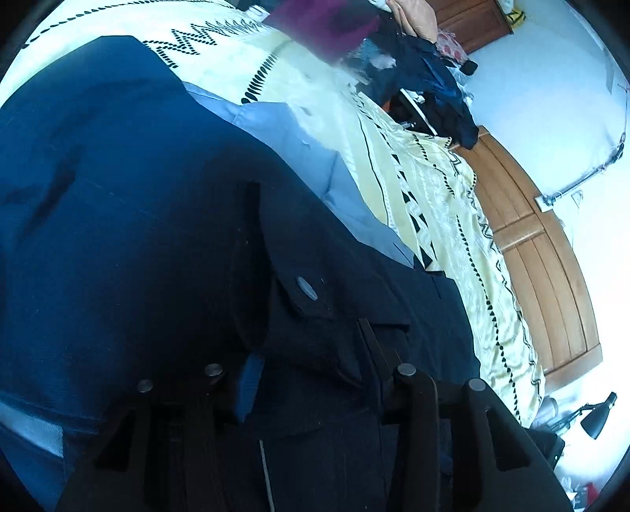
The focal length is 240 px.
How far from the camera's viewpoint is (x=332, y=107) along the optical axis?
440 millimetres

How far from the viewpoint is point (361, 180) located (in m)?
0.35

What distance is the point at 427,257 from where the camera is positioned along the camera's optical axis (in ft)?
1.36

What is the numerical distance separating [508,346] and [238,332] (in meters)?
0.79

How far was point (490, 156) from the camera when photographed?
1.04 metres

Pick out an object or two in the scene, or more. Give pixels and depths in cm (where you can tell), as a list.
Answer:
- wooden headboard (543, 252)
- black lamp (595, 418)
- pale blue collar (299, 158): 23.2 cm
- dark navy jacket (138, 221): 8.7 cm
- yellow patterned bedspread (433, 189): 71.9 cm

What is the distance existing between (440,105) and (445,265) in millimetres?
1207

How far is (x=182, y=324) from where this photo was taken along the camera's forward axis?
91mm

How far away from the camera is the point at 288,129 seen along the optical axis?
231 mm

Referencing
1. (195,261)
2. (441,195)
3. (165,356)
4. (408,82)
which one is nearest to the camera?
(165,356)

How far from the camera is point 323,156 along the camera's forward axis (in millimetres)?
278

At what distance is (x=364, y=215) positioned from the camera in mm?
291

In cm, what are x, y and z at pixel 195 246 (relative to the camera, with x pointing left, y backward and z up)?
(5.7, -10.7, 0.9)

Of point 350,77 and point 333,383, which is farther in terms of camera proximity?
point 350,77

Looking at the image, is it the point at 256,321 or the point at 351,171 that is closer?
the point at 256,321

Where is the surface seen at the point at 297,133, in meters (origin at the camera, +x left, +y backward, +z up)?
(0.018, -0.247, 0.148)

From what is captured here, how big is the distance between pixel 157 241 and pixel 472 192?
128.2cm

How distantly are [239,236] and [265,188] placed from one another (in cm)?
4.1
